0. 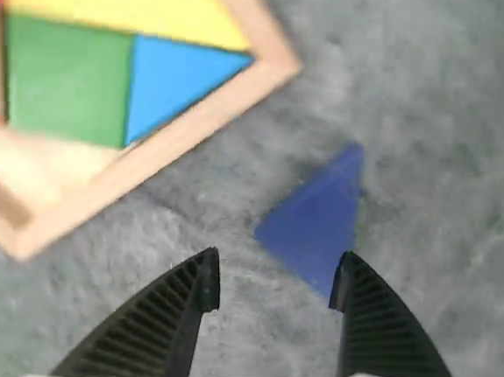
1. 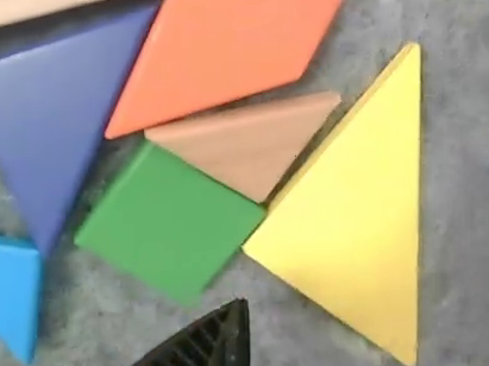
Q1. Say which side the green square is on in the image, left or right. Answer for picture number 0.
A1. left

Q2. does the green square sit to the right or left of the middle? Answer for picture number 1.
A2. left

